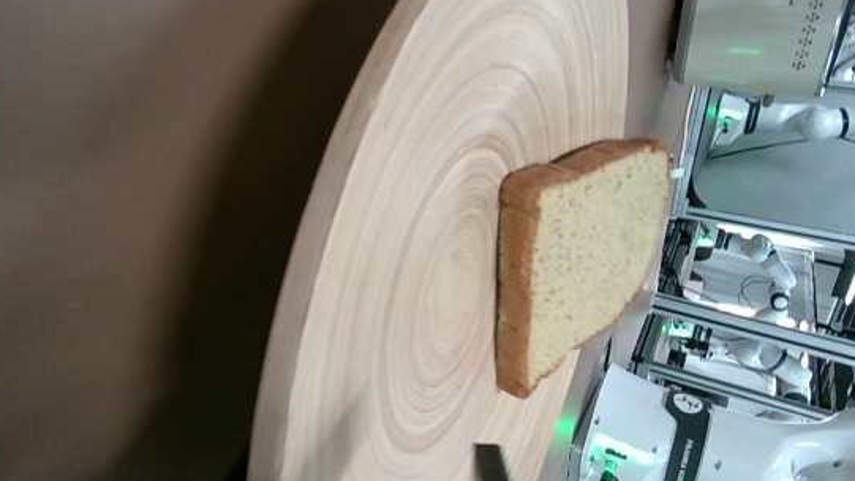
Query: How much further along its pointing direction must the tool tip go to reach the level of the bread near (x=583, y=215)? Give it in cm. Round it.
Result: Approx. 13 centimeters
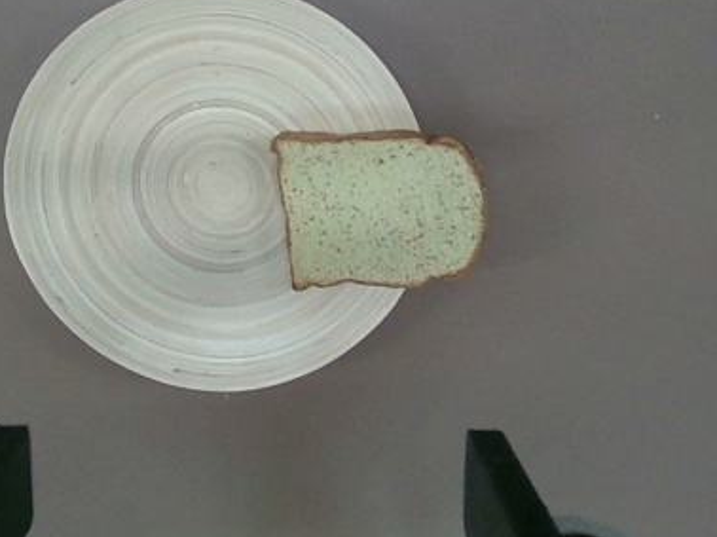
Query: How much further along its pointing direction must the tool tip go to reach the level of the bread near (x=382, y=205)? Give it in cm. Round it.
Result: Approx. 34 centimeters
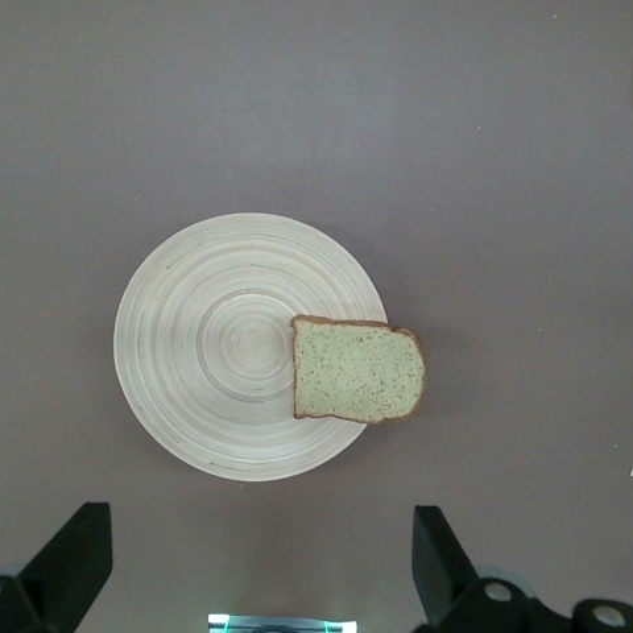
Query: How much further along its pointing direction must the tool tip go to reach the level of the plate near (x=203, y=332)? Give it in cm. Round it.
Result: Approx. 41 centimeters
